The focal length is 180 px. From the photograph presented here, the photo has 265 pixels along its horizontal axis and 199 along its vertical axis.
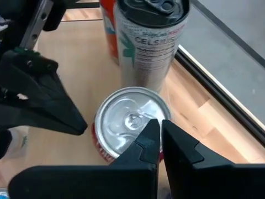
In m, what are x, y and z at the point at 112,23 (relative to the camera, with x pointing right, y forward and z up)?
(-0.021, 0.194, 0.083)

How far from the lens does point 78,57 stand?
0.288m

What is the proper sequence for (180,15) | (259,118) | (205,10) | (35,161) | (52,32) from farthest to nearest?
(205,10) > (259,118) > (52,32) > (35,161) > (180,15)

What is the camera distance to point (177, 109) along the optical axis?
410mm

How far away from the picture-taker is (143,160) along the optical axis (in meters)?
0.060

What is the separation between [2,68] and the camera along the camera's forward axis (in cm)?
14.0

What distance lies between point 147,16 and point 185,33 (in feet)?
5.251

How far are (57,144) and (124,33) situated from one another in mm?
177

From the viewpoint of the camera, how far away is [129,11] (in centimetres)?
12.0

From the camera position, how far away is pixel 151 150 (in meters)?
0.067

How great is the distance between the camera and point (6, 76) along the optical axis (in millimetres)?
142

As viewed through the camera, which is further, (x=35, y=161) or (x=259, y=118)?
(x=259, y=118)

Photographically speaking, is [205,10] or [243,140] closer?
[243,140]

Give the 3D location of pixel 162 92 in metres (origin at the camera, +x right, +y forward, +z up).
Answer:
(0.045, 0.259, 0.011)

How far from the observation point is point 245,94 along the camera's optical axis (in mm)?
1332

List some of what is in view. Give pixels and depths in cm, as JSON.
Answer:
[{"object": "red can", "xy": [128, 124], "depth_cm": 12.3}]

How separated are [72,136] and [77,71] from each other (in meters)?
0.098

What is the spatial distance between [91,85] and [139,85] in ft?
0.337
